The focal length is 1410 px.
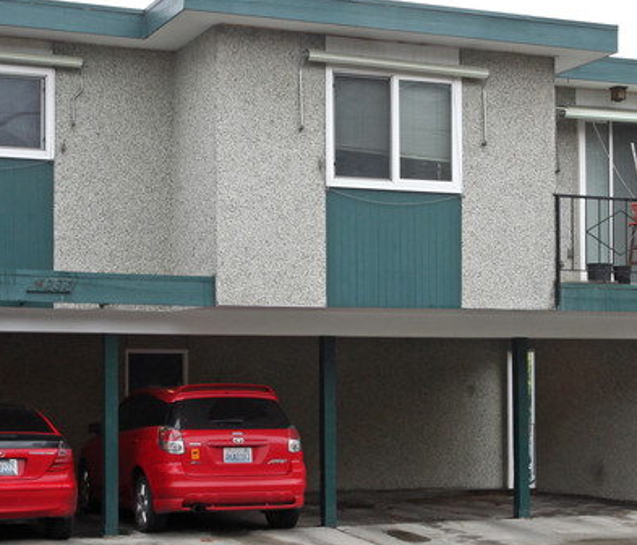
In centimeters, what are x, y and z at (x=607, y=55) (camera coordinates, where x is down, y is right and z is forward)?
(-248, 330, 1624)

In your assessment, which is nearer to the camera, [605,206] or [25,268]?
[25,268]

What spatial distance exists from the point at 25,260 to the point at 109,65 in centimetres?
239

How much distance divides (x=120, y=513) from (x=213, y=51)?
18.5 feet

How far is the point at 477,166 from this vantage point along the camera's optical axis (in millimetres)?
15958

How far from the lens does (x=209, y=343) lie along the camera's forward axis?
1973 cm

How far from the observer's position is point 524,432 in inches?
663

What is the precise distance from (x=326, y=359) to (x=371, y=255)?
1464 millimetres

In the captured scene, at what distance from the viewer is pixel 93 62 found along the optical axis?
15.6 meters

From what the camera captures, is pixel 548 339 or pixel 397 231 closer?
pixel 397 231

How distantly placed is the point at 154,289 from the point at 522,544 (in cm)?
466

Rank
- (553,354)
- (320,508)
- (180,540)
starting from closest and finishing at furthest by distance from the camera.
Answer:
(180,540) → (320,508) → (553,354)

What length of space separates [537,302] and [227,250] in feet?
12.4

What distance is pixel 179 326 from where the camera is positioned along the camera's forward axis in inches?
594

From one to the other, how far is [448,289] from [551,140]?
7.27 feet

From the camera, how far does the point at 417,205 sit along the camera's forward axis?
51.2 ft

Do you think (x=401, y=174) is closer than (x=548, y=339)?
Yes

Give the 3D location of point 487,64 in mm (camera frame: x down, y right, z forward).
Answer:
(-2374, 1919, 16120)

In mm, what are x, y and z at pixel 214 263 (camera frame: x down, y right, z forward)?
(-93, -1078, 14664)

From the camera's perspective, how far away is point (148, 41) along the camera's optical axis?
15.5 meters

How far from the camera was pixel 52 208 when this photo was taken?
605 inches

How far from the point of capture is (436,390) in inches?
823

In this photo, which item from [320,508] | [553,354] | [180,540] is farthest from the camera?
[553,354]
